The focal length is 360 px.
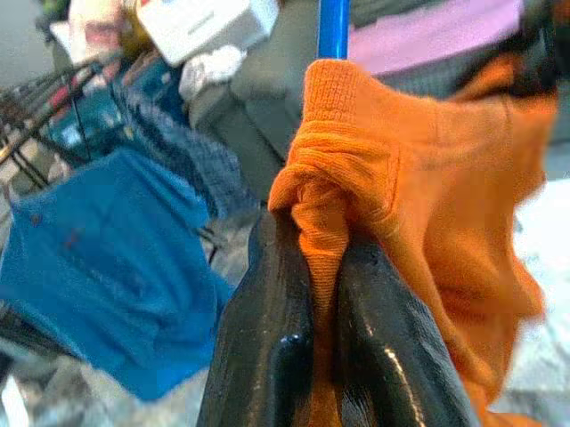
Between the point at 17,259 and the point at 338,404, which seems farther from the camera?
the point at 17,259

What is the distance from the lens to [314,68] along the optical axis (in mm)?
78

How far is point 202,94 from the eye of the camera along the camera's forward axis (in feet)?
3.798

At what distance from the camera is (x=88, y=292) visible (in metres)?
0.751

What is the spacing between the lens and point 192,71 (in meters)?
1.135

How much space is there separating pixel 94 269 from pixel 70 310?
0.100 m

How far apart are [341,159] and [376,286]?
0.025 m

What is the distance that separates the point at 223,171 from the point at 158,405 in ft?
2.679

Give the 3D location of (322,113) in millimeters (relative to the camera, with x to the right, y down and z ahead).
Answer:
(7, -21, 75)

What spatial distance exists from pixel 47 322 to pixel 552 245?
116.8 cm

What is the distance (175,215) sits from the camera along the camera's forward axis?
0.769 meters

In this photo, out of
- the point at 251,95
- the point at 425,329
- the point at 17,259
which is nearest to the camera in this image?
the point at 425,329

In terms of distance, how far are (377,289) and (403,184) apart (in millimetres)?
28

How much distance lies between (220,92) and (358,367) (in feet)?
3.769

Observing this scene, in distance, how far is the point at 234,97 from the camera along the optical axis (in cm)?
111.5

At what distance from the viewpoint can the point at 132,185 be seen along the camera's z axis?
0.721 m

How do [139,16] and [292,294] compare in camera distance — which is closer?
[292,294]

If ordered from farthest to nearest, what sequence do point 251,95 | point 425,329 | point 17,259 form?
point 251,95 > point 17,259 > point 425,329

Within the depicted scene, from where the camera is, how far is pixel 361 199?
0.072 meters

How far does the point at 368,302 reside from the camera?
0.062 m

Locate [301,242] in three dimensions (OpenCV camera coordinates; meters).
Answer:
(0.003, 0.006, 0.072)

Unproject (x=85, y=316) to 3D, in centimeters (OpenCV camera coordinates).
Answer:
(-43.0, 22.2, 76.4)

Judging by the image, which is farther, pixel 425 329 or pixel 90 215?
pixel 90 215
